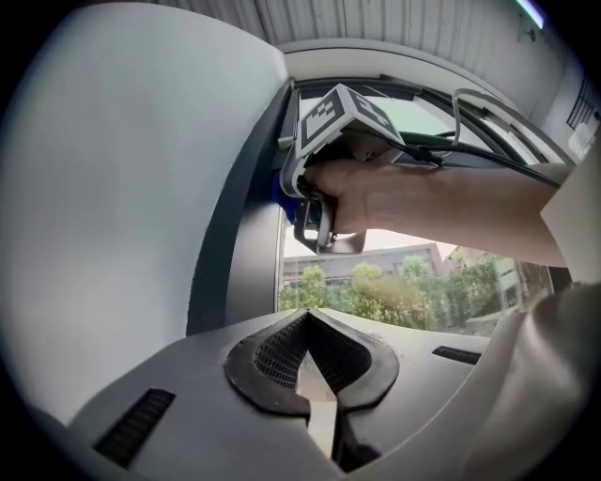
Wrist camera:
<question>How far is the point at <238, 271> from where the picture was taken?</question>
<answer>12.9 cm.</answer>
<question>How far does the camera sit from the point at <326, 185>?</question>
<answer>12.0 cm.</answer>
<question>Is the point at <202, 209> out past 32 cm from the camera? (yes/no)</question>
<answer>No.</answer>
